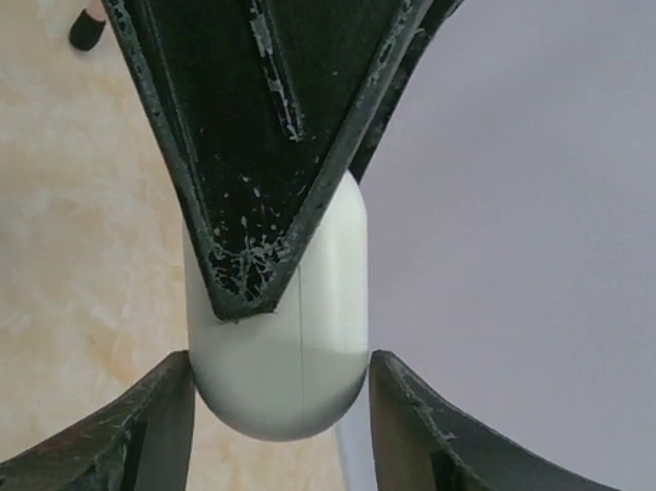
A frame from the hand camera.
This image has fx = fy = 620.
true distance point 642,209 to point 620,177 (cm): 3
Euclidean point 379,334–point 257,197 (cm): 53
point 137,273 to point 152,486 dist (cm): 37
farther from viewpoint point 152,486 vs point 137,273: point 137,273
